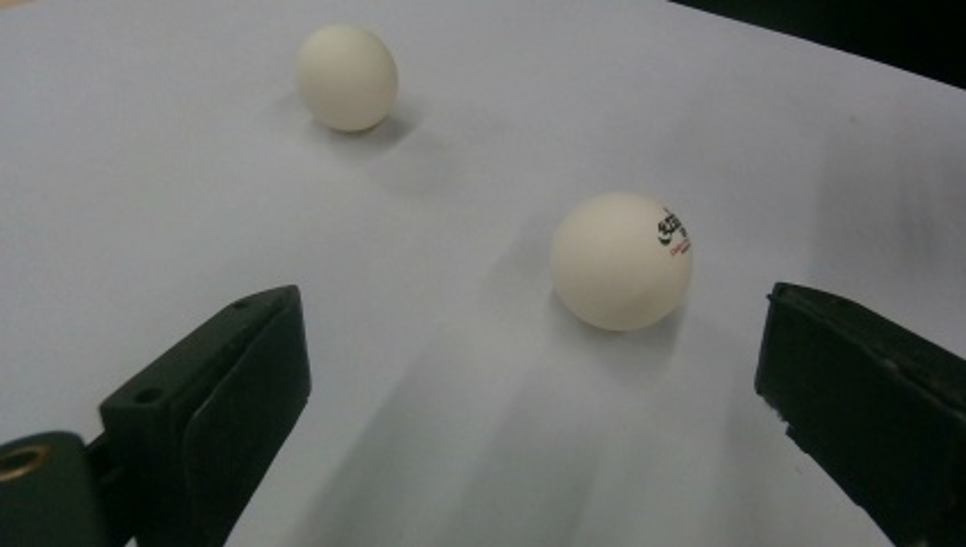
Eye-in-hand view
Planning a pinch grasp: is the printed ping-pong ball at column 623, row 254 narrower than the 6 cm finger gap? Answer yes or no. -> Yes
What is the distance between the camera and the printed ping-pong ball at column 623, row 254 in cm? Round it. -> 13 cm
